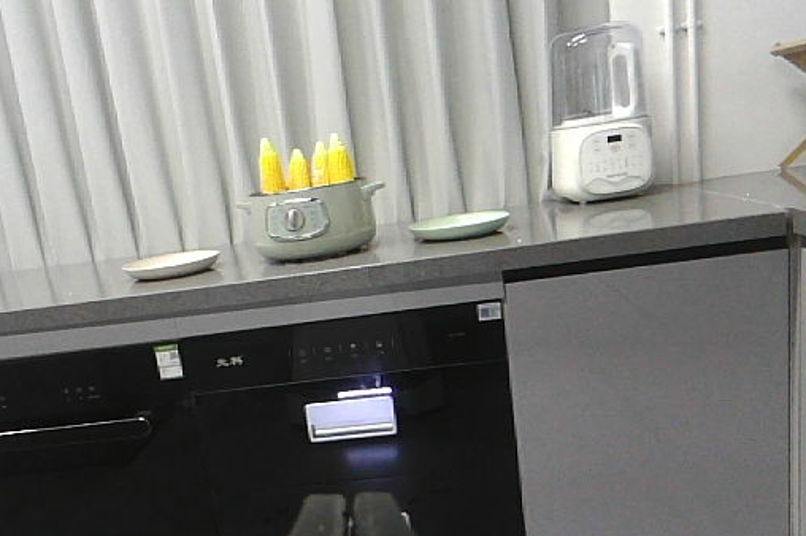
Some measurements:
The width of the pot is 0.13 meters.
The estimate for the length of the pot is 0.23 meters.
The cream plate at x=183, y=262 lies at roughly 1.56 meters from the camera.
